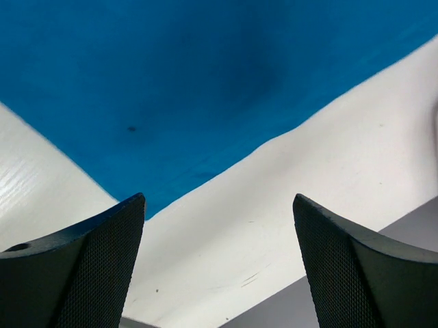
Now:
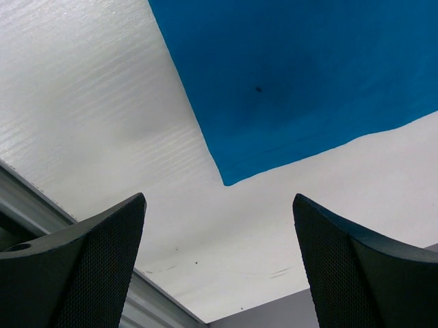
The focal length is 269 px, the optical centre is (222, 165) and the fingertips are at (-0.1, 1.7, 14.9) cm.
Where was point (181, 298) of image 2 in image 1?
[160, 323]
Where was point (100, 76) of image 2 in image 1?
out of view
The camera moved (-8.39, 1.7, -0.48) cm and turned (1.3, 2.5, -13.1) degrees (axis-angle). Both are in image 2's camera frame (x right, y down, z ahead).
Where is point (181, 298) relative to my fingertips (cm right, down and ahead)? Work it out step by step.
Match in image 1: (160, 323)
Lens distortion: small
With the camera's turn undone = (160, 323) rotated by (-1.3, -2.5, 13.1) degrees = (111, 313)
Parallax in x = 111 − 181 = -70 px
Pixels from centre = 111 − 222 = -111 px
Depth = (focal length × move right − pixels from centre × move ahead) ÷ parallax = (269 × (-8.39) − (-111) × (-0.48)) ÷ (-70) = (-2256.91 − 53.28) ÷ (-70) = -2310.19 ÷ (-70) = 33.0 cm
Right of the camera ≈ -5.0 cm
Down from the camera ≈ 16.5 cm
Offset = (right, down, depth) − fingertips = (-5.0, 16.5, 33.0) − (-0.1, 1.7, 14.9) = (-4.9, 14.8, 18.1) cm
Between the fingers? no
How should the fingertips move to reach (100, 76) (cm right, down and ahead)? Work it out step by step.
Match in image 1: out of view, so can't triangulate
Estimated depth ≈ 15.7 cm
Right of the camera = (x − centre x) × depth ÷ focal length = (100 − 222) × 15.7 ÷ 269 = -7.1 cm
Down from the camera = (y − centre y) × depth ÷ focal length = (76 − 165) × 15.7 ÷ 269 = -5.2 cm
Offset = (right, down, depth) − fingertips = (-7.1, -5.2, 15.7) − (-0.1, 1.7, 14.9) = (-7.0, -6.9, 0.8) cm
Between the fingers? no
